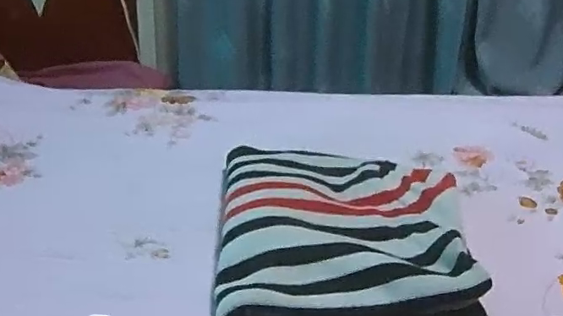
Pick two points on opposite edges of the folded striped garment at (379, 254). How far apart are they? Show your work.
Real size ≈ 24.2 cm
Opposite edges: (215, 241), (480, 263)
Size in the image = √((480 - 215)² + (263 - 241)²) = 266 px
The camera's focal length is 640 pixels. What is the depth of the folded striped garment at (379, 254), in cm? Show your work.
Depth = focal length × real size / size in the image = 640 × 24.2 / 266 = 58.2 cm
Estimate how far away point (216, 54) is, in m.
1.982
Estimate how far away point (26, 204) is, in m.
0.668
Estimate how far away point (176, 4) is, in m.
1.935
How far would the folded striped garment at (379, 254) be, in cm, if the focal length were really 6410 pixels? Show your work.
Depth = focal length × real size / size in the image = 6410 × 24.2 / 266 = 583.2 cm
